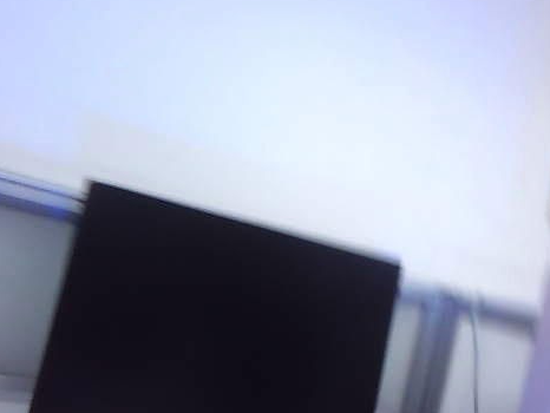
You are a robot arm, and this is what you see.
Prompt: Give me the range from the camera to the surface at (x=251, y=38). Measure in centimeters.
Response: roughly 95.4 cm

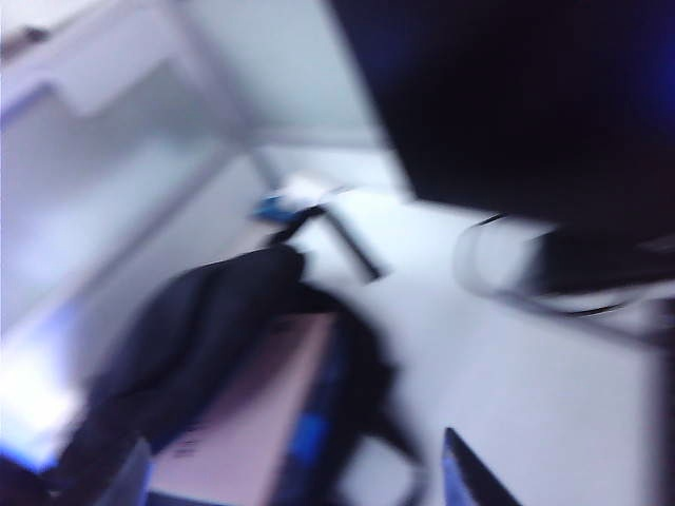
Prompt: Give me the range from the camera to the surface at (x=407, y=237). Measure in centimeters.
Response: roughly 66.6 cm

